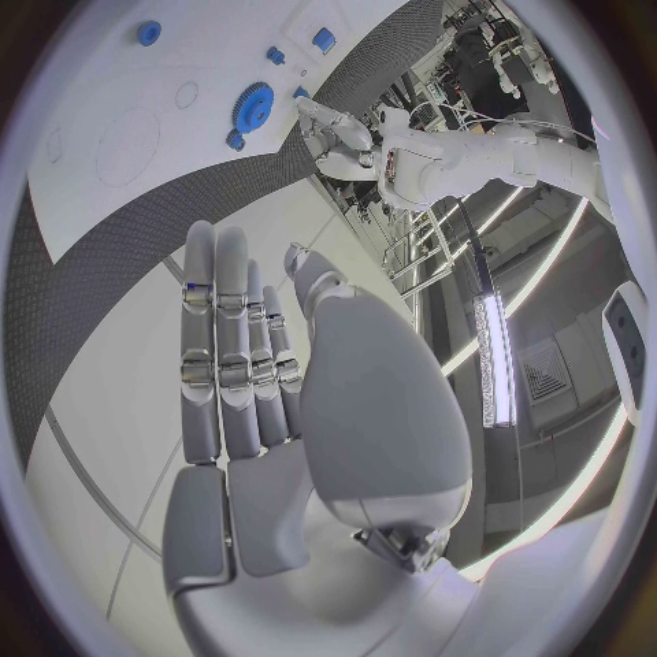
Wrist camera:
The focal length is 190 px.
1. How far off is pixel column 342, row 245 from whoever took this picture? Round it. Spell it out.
One hundred forty-two centimetres
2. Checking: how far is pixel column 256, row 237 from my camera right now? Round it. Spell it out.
One hundred seven centimetres
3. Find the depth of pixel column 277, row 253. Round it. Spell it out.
One hundred sixteen centimetres
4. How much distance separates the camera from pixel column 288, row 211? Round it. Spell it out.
One hundred seventeen centimetres
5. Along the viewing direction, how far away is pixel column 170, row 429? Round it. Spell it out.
Seventy-four centimetres
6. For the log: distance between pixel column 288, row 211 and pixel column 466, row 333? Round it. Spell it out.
Two hundred eighty centimetres
